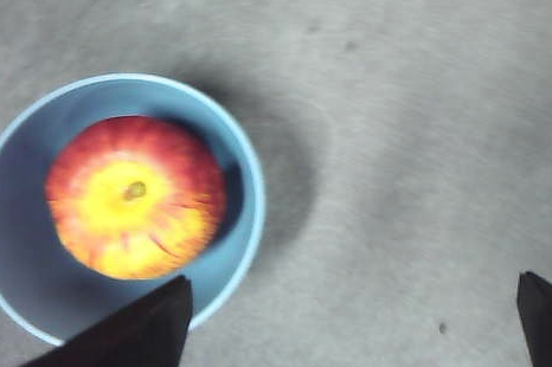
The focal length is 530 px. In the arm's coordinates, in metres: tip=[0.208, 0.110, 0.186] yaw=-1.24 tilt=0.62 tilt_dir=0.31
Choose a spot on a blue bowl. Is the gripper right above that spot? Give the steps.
Blue bowl: pixel (237, 237)
Going straight down, the gripper lands at: (349, 293)
Offset right in the image ≈ -0.055 m
Offset up in the image ≈ 0.026 m
Image right, in the arm's axes = (cos(yaw), sin(yaw)) = (cos(-1.24), sin(-1.24)) = (0.325, -0.946)
Image up, in the arm's axes = (-sin(yaw), cos(yaw)) = (0.946, 0.325)
Move = offset right × image right + offset up × image up = -0.055 × (0.325, -0.946) + 0.026 × (0.946, 0.325) = (0.007, 0.060) m
New position = tip + move = (0.208, 0.110) + (0.007, 0.060) = (0.215, 0.170) m
Distance to move = √(0.007² + 0.060²) = 0.060 m
Lined up (within 0.02 m)? 0.060 ≥ 0.02, so no
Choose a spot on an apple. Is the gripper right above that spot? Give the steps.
Apple: pixel (136, 195)
Going straight down, the gripper lands at: (349, 293)
Offset right in the image ≈ -0.090 m
Offset up in the image ≈ 0.038 m
Image right, in the arm's axes = (cos(yaw), sin(yaw)) = (cos(-1.24), sin(-1.24)) = (0.325, -0.946)
Image up, in the arm's axes = (-sin(yaw), cos(yaw)) = (0.946, 0.325)
Move = offset right × image right + offset up × image up = -0.090 × (0.325, -0.946) + 0.038 × (0.946, 0.325) = (0.007, 0.097) m
New position = tip + move = (0.208, 0.110) + (0.007, 0.097) = (0.215, 0.207) m
Distance to move = √(0.007² + 0.097²) = 0.097 m
Lined up (within 0.02 m)? 0.097 ≥ 0.02, so no
